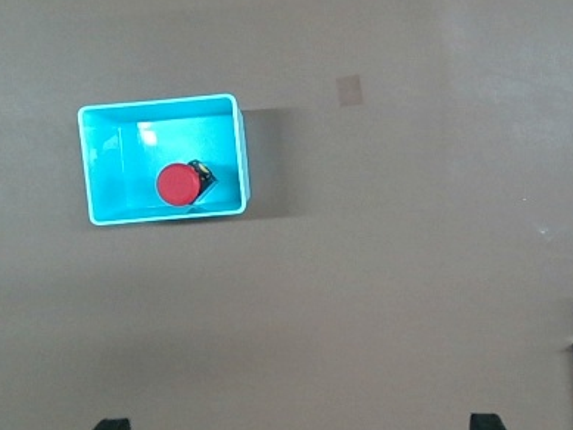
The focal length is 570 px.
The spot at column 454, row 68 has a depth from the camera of 562 millimeters.
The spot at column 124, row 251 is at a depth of 609 millimeters.
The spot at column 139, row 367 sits 618 millimeters from the camera.
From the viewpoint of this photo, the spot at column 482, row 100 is 562 millimeters away.
